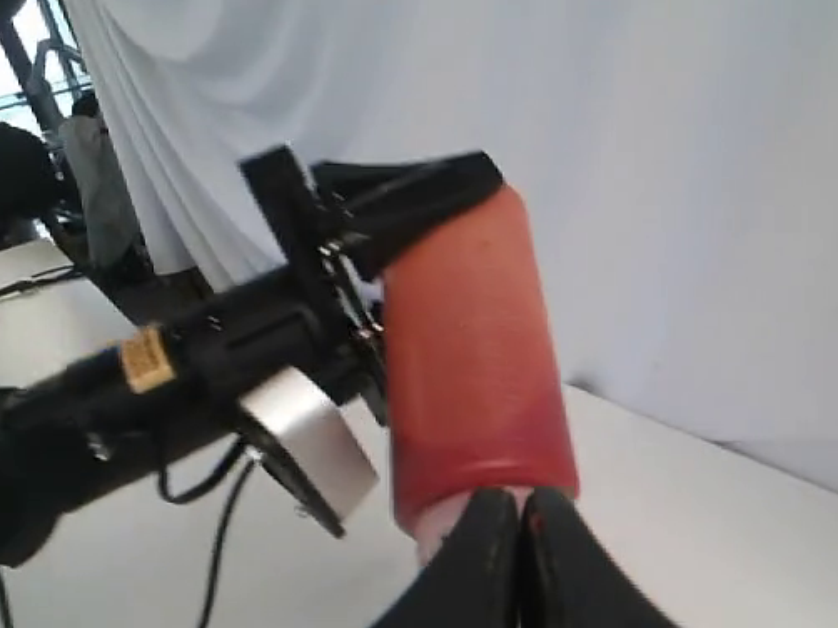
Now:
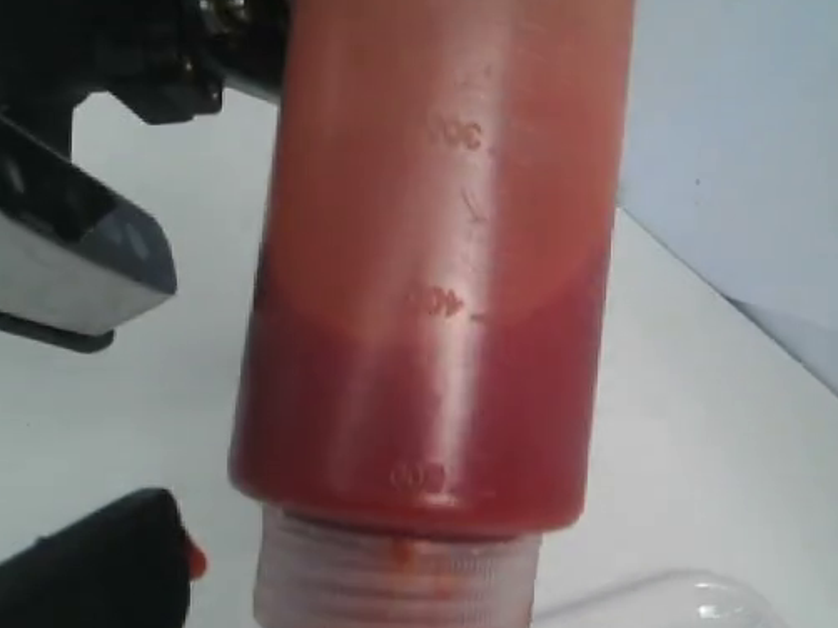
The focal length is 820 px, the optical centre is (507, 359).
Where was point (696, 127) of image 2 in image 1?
[635, 329]
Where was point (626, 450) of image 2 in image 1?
[672, 583]
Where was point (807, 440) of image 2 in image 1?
[805, 530]
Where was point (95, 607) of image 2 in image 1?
on the gripper
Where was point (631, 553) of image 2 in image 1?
out of view
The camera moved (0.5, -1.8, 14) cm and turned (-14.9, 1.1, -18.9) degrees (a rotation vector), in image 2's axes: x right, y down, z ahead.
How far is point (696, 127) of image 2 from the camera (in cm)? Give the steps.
Same point in image 1: (635, 329)
Lens distortion: small
Corrected for the turn = (635, 329) rotated by (14.9, -1.1, 18.9) degrees = (662, 156)
Parallax in x = 662 - 696 = -34 px
Pixels from centre = 662 - 507 = 155 px
Depth = (focal length * move right - pixels from centre * move ahead) / parallax = (820 * 0.5 - 155 * 14) / (-34) = (410 - 2170) / (-34) = -1760 / (-34) = 51.8 cm
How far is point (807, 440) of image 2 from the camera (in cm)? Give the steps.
Same point in image 1: (805, 530)
Lens distortion: small
Corrected for the turn = (805, 530) rotated by (14.9, -1.1, 18.9) degrees = (744, 399)
Parallax in x = 744 - 807 = -63 px
Pixels from centre = 744 - 507 = 237 px
Depth = (focal length * move right - pixels from centre * move ahead) / parallax = (820 * 0.5 - 237 * 14) / (-63) = (410 - 3318) / (-63) = -2908 / (-63) = 46.2 cm
